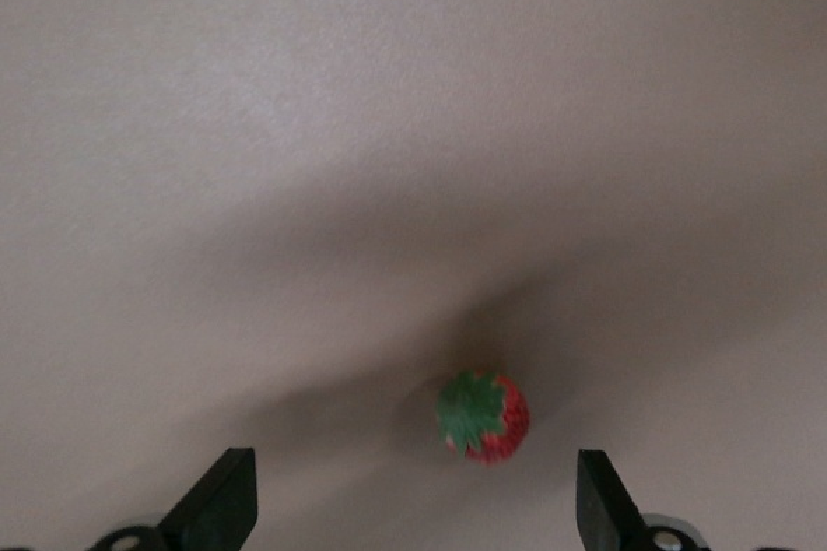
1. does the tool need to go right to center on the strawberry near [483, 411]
Yes
